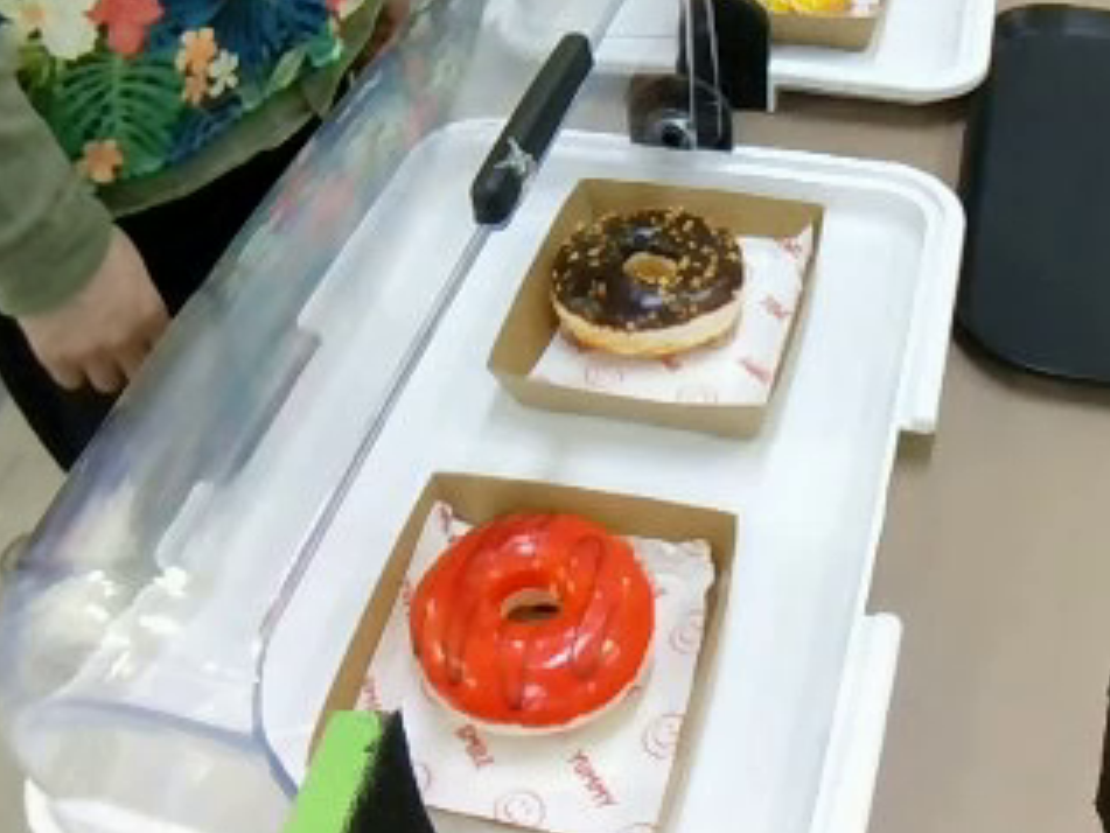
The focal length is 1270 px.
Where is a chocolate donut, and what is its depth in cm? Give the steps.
Pixel: (649, 281)
Opposite edges: (551, 283), (744, 283)
Size in pixels = 744 - 551 = 193 px
Physical size ≈ 9.1 cm
Distance = focal length × physical size / size in pixels = 1270 × 9.1 / 193 = 59.9 cm
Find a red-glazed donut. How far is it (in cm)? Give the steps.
Pixel: (533, 617)
Opposite edges: (411, 623), (653, 623)
Size in pixels = 653 - 411 = 242 px
Physical size ≈ 9.1 cm
Distance = focal length × physical size / size in pixels = 1270 × 9.1 / 242 = 47.8 cm
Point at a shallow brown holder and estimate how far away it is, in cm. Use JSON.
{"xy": [751, 215], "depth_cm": 64.4}
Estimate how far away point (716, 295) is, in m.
0.590
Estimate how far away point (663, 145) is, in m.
0.677
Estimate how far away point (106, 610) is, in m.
0.316
